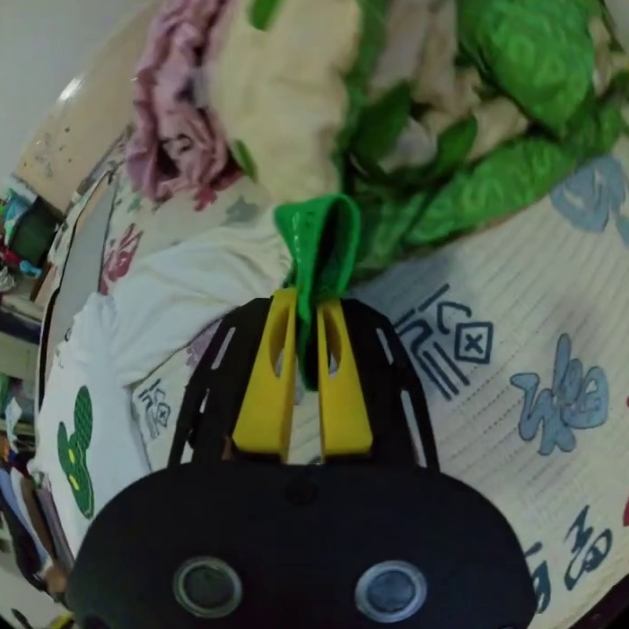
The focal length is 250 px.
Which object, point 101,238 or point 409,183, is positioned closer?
point 409,183

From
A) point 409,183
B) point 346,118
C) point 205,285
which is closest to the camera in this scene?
point 346,118

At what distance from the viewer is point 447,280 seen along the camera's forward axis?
0.867 ft

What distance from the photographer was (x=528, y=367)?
20.3 cm

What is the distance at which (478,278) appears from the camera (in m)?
0.25

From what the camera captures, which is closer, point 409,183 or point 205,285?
point 409,183

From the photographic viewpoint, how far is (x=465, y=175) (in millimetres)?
220

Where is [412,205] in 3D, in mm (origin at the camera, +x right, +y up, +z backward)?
(104, 114, -243)

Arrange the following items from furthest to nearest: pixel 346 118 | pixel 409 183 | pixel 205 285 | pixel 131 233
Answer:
1. pixel 131 233
2. pixel 205 285
3. pixel 409 183
4. pixel 346 118

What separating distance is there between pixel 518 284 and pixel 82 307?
1132 mm

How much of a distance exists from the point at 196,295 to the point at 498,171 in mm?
459

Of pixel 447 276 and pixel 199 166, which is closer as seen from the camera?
pixel 447 276

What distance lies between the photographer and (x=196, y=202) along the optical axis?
0.50 m

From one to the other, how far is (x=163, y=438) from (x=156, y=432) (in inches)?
0.92

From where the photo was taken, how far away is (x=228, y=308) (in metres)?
0.36

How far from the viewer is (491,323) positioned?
23.3 centimetres

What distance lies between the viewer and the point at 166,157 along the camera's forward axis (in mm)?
498

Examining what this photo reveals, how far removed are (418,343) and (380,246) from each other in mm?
110

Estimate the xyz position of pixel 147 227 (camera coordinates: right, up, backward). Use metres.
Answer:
(-0.457, 0.234, -0.582)

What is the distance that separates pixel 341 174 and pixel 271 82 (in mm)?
103

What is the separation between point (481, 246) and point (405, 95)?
18.8 cm

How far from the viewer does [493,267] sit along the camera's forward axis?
9.68 inches

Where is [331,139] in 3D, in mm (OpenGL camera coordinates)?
(15, 139, -175)
